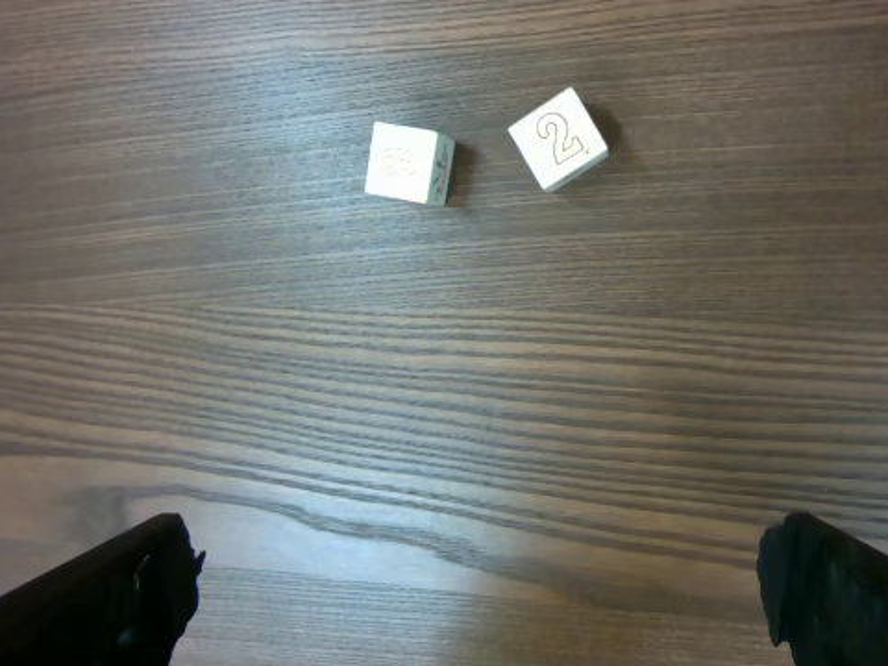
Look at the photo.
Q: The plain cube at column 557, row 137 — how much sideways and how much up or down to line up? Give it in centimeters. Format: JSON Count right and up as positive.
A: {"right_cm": 2.8, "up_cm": 3.7}
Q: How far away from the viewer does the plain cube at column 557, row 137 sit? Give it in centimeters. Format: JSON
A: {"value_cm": 24.0}
